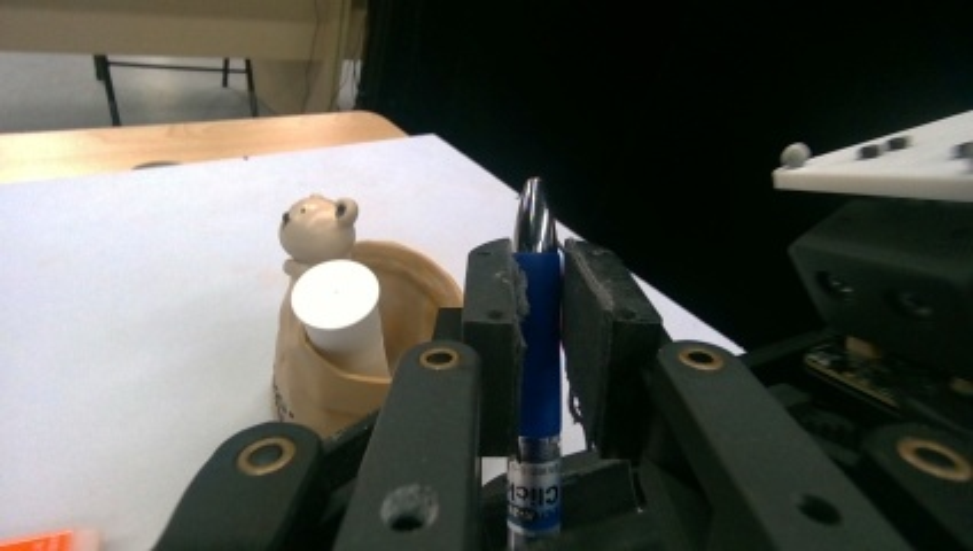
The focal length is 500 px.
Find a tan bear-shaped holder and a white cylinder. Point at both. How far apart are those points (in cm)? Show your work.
Tan bear-shaped holder: at (327, 396), depth ~ 16.2 cm
White cylinder: at (336, 292), depth ~ 15.5 cm
Offset across the image ~ 3.4 cm
Depth offset = 16.2 - 15.5 = 0.7 cm
Total distance = sqrt(offset across the image**2 + depth offset**2) = sqrt(3.4**2 + 0.7**2) = 3.5 cm
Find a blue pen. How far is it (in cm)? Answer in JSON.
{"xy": [531, 464], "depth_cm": 8.8}
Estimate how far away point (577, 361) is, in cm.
8.6
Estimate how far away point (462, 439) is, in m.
0.056
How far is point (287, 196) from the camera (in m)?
0.360
